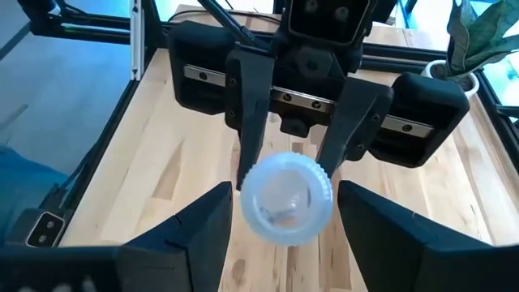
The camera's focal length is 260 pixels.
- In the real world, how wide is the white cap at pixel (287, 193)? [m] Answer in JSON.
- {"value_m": 0.03}
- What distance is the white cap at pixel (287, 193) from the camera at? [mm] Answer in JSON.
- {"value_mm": 94}
